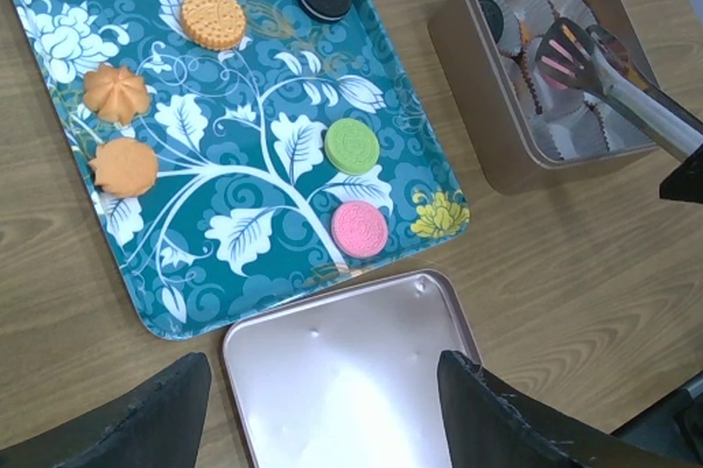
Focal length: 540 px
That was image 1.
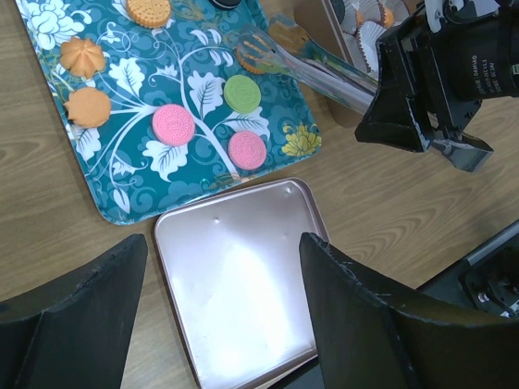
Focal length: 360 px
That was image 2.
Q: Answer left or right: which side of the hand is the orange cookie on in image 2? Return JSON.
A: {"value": "left"}
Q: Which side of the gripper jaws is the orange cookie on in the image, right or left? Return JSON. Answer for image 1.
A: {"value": "left"}
